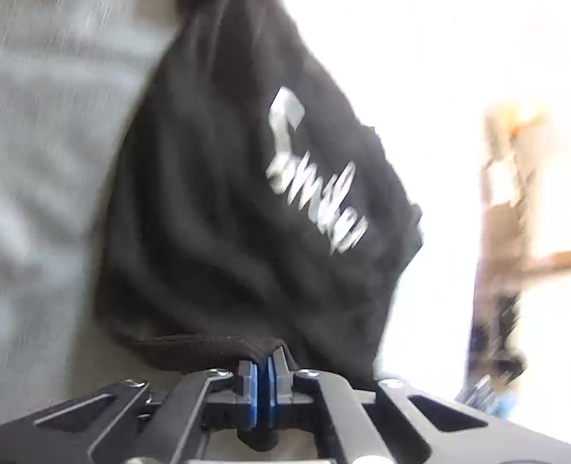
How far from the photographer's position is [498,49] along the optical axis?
5.830 feet

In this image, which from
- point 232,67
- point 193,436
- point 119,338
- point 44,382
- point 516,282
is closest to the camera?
point 193,436

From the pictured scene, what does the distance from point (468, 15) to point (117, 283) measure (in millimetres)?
2238

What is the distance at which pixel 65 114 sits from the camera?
17.8cm

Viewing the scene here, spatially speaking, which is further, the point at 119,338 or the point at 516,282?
the point at 516,282

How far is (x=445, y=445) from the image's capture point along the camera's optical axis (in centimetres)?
6.0

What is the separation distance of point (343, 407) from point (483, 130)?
2.362 meters

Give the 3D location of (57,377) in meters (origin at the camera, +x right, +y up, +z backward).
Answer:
(-0.106, -0.067, -0.150)

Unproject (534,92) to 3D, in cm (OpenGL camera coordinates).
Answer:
(148.5, 85.7, -185.3)

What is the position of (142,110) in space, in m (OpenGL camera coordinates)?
(-0.083, 0.073, -0.212)

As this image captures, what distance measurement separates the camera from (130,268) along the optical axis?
184mm

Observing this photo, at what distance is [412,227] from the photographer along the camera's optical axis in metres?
0.533

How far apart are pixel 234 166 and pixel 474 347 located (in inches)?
68.70

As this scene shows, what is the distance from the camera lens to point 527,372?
1.504m

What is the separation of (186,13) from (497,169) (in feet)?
6.430

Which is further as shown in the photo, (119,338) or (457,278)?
(457,278)

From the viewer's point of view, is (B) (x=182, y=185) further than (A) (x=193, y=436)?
Yes

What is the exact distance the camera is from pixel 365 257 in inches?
15.64

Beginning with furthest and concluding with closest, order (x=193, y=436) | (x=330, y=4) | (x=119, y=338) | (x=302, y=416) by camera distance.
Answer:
1. (x=330, y=4)
2. (x=119, y=338)
3. (x=302, y=416)
4. (x=193, y=436)

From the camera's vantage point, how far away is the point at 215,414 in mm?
87

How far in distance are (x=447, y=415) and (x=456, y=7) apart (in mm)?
2254

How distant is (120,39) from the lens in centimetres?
21.7

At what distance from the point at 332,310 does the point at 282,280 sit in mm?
70
